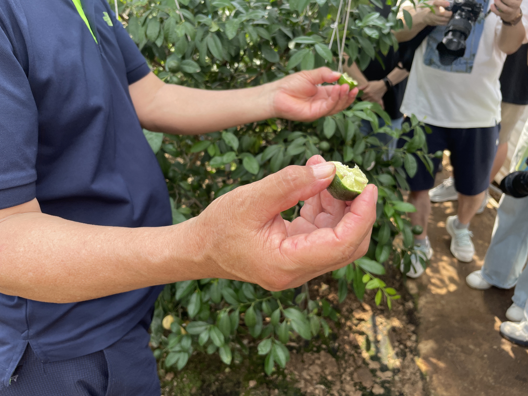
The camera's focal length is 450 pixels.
Please tell me the depth of the white sneaker seen at <460, 241> as seen from the camera. Write numbers in words.
Answer: two hundred thirty-six centimetres
Please tell me the depth of the spot at <366, 215> as seen from the camera. Write numbers in words.
Answer: seventy-six centimetres
Please tell me the depth of the spot at <283, 111> as seen from the camera. Write numbers in words.
Answer: one hundred eighteen centimetres
Please tell me the depth of the spot at <83, 288> as seen from the camera. Write numbers in words.
Answer: eighty centimetres
Please tell me the depth of the spot at <319, 203> as seen from the camera. Write numbers in words.
Answer: ninety-four centimetres
